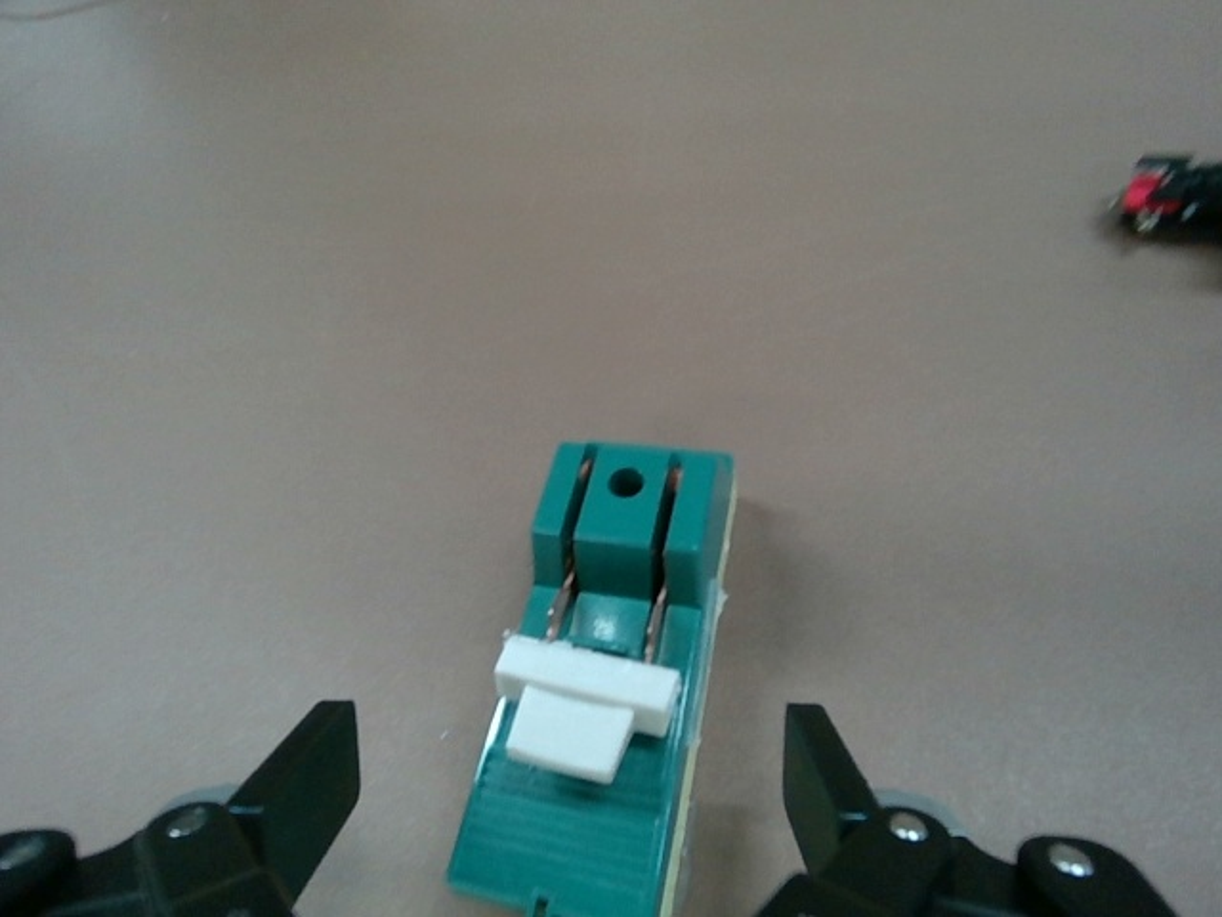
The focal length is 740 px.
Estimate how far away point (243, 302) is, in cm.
32.3
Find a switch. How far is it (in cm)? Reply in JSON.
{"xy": [569, 767], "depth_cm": 14.5}
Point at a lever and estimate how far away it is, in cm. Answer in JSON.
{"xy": [583, 700], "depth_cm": 15.3}
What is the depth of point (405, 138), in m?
0.385
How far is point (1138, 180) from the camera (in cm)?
26.6
